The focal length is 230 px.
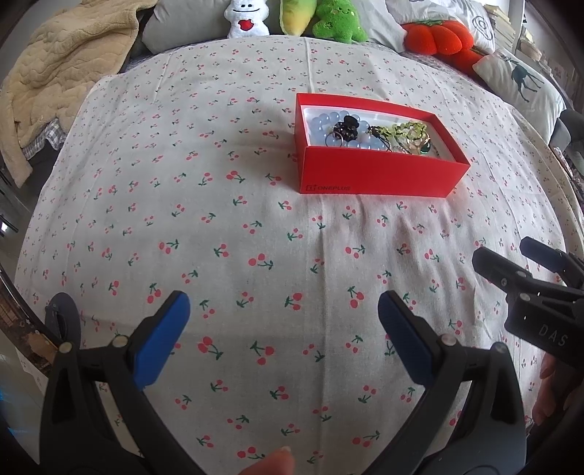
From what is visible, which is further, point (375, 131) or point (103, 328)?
point (375, 131)

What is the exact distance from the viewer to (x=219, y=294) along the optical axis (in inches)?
6.15

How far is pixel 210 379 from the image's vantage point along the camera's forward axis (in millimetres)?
121

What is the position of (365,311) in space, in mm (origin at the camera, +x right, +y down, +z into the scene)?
(61, 59, 149)

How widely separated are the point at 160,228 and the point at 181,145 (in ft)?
0.369

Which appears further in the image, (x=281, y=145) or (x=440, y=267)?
(x=281, y=145)

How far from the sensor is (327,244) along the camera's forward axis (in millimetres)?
179

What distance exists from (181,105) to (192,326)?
1.026 feet

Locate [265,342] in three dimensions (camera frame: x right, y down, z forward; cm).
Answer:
(-1.1, 7.5, 13.6)

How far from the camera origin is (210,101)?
0.916 feet

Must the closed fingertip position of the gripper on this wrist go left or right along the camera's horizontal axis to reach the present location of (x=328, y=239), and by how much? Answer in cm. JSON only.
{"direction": "right", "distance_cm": 3.8}

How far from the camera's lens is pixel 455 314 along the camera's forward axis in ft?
0.452

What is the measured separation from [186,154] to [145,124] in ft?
0.457

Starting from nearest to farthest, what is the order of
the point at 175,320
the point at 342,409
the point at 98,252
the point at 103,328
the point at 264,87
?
1. the point at 175,320
2. the point at 342,409
3. the point at 103,328
4. the point at 98,252
5. the point at 264,87

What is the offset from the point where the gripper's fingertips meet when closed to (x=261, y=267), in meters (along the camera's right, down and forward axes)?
(-0.015, -0.007, 0.037)

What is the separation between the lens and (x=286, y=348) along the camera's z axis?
0.134m

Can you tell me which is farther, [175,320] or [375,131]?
[375,131]

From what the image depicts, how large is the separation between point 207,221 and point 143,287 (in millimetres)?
80

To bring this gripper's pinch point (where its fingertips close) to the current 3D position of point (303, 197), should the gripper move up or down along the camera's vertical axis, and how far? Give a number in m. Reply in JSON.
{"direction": "up", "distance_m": 0.064}

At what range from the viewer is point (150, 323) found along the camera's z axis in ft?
0.239

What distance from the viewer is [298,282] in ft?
0.529

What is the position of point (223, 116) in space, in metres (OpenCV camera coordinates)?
(-0.078, -0.151, 0.265)

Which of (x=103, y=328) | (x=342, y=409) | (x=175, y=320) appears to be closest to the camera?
(x=175, y=320)

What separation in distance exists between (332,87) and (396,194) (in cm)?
22.3

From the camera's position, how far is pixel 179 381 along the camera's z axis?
118 millimetres

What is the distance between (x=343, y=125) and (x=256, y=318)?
0.592 ft

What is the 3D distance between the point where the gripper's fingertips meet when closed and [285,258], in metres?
0.043
